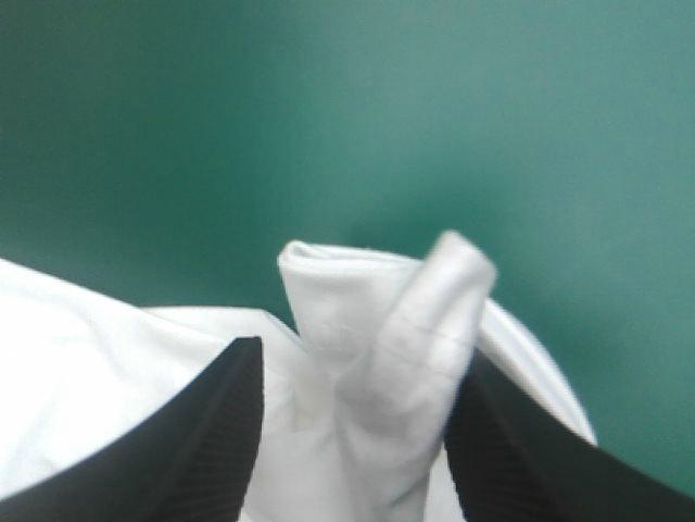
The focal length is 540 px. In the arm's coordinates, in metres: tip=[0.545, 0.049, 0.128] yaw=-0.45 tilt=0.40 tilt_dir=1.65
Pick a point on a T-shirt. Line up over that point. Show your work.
T-shirt: at (369, 295)
Where the gripper would land: (352, 376)
Offset right in the image ≈ 0.002 m
Offset up in the image ≈ 0.018 m
Image right, in the arm's axes = (cos(yaw), sin(yaw)) = (cos(-0.45), sin(-0.45)) = (0.900, -0.435)
Image up, in the arm's axes = (-sin(yaw), cos(yaw)) = (0.435, 0.900)
Move = offset right · image right + offset up · image up = 0.002 · (0.900, -0.435) + 0.018 · (0.435, 0.900) = (0.010, 0.015) m
Target = tip + move = (0.545, 0.049) + (0.010, 0.015) = (0.555, 0.064) m
Length of the move = √(0.010² + 0.015²) = 0.018 m
Already lined up (within 0.02 m)? 0.018 < 0.02, so yes
